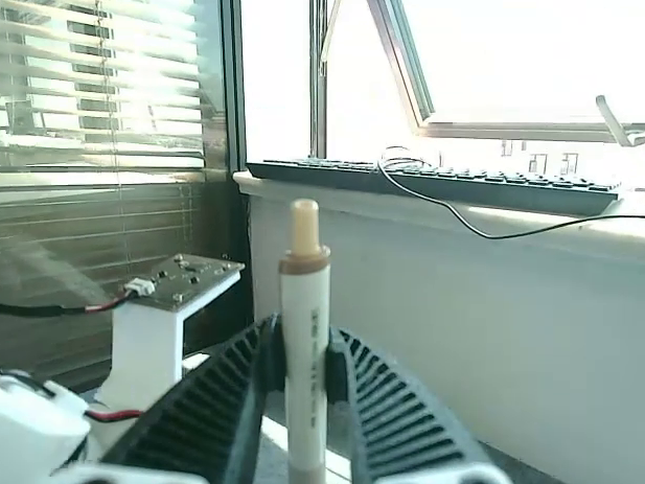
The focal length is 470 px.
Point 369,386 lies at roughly 10 centimeters from the camera.
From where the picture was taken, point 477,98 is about 93 centimeters away.
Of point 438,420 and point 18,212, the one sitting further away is point 18,212.
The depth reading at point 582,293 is 41 centimeters.
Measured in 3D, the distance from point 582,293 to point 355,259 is 27 centimeters.
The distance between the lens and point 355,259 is 61 centimeters.
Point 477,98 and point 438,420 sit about 94 centimeters from each other.
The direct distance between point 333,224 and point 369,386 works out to 53 centimeters.
